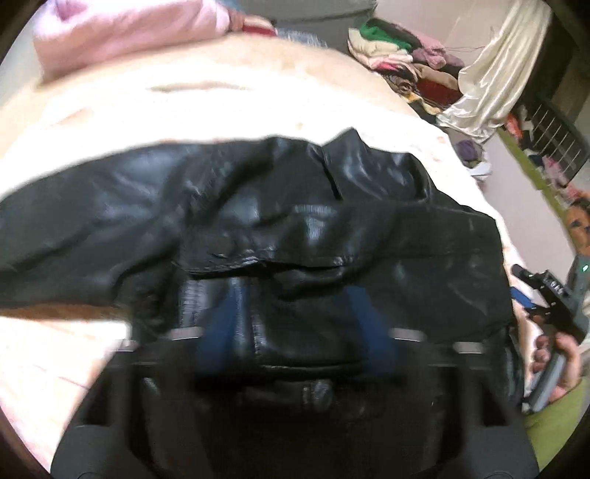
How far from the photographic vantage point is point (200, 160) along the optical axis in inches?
7.14

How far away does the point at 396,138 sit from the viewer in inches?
17.22

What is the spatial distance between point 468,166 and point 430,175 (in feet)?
3.740

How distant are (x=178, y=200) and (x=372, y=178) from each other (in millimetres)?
228

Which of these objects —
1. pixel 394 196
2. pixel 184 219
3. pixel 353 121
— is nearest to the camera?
pixel 184 219

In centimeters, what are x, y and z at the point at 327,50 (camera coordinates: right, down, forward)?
(22.1, -128.8, 117.9)

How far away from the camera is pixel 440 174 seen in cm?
41.4

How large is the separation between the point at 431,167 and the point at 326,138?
261 millimetres

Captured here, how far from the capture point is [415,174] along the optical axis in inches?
11.68

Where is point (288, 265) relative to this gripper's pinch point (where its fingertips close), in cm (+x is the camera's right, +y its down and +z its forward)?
(-0.5, -1.4, 2.6)

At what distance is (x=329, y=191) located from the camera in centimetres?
23.0

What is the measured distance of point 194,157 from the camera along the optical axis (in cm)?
18.4

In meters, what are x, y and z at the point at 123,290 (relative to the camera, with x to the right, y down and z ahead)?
(-0.109, 0.035, 0.110)

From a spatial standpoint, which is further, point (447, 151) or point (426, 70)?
point (426, 70)

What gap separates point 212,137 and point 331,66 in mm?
855

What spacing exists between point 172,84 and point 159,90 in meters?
0.026

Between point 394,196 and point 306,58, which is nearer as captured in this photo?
point 394,196

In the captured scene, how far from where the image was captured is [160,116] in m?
0.249

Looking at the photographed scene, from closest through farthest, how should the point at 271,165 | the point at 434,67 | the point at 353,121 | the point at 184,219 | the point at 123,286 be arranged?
the point at 123,286
the point at 184,219
the point at 271,165
the point at 353,121
the point at 434,67

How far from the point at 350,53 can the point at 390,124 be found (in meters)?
1.368

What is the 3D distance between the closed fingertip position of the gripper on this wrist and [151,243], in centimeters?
10.1

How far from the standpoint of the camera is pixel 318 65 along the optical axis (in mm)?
709

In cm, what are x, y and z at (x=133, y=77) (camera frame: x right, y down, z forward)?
(-35.0, -34.1, 30.3)

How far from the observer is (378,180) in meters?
0.287

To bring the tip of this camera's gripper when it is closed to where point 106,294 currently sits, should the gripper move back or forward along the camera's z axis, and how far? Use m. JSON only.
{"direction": "back", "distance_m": 0.026}

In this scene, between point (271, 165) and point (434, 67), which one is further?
point (434, 67)

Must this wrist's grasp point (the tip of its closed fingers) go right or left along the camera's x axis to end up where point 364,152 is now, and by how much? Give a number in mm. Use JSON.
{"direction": "right", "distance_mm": 92}
